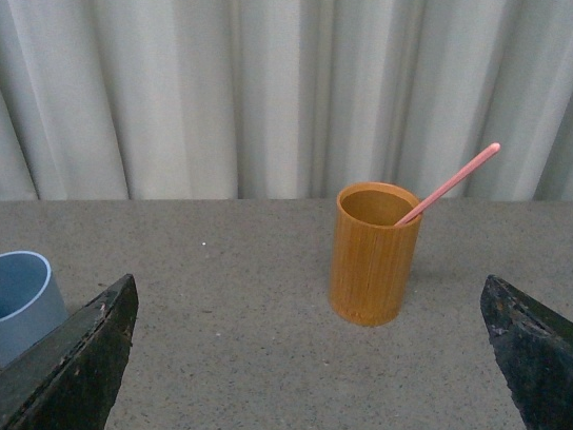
> State the distance between the gripper fingertips and the salmon-pink chopstick. Report lengths in inches. No need to be exact. Answer in JSON.
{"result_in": 11}
> Is the cup at (373, 252) less than 30 inches from where the fingers end? Answer in JSON.
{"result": true}
